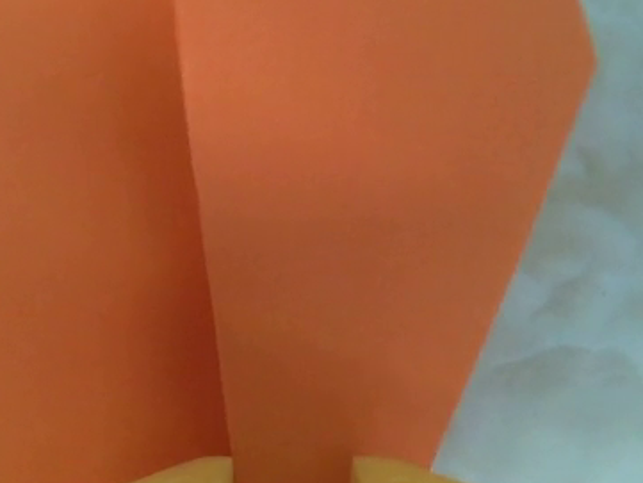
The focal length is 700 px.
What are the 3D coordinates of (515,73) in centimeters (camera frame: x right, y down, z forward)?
(2.9, -2.5, 10.5)

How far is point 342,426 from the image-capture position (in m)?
0.10

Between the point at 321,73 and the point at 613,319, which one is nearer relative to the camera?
the point at 321,73

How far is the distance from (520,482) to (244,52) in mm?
88

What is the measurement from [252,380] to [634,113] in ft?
0.26

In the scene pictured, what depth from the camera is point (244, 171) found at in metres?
0.09

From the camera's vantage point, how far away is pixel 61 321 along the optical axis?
0.10 meters

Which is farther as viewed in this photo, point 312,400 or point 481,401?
point 481,401

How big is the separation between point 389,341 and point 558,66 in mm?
50

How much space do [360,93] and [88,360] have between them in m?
0.05

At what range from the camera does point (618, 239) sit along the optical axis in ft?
0.40

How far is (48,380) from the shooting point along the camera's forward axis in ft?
0.32

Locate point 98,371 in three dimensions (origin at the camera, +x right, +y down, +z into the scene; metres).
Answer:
(-0.032, 0.019, 0.101)

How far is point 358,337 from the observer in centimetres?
10.0

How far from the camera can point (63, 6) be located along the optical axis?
91mm

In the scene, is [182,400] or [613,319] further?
[613,319]

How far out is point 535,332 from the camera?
0.396 ft
